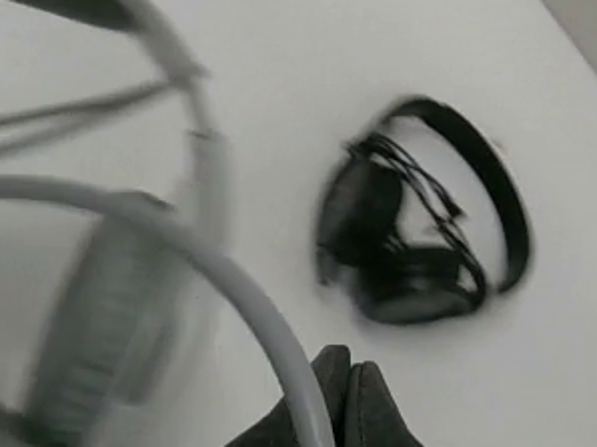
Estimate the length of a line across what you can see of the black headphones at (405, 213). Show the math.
Real span ≈ 13.1 cm
Endpoints: (346, 150), (486, 299)
Apparent span = √((486 − 346)² + (299 − 150)²) = 204 px
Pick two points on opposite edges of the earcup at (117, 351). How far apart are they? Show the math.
Real span ≈ 4.1 cm
Endpoints: (50, 321), (157, 370)
Apparent span = √((157 − 50)² + (370 − 321)²) = 118 px
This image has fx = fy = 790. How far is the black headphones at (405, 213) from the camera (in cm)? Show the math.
Depth = focal length × real span / apparent span = 790 × 13.1 / 204 = 50.7 cm
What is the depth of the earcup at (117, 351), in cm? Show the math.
Depth = focal length × real span / apparent span = 790 × 4.1 / 118 = 27.4 cm
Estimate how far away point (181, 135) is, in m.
0.498
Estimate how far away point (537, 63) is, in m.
0.665
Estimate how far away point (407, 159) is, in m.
0.500
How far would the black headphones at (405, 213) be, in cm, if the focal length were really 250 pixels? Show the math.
Depth = focal length × real span / apparent span = 250 × 13.1 / 204 = 16.1 cm
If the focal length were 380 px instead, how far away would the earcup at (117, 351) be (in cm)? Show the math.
Depth = focal length × real span / apparent span = 380 × 4.1 / 118 = 13.2 cm
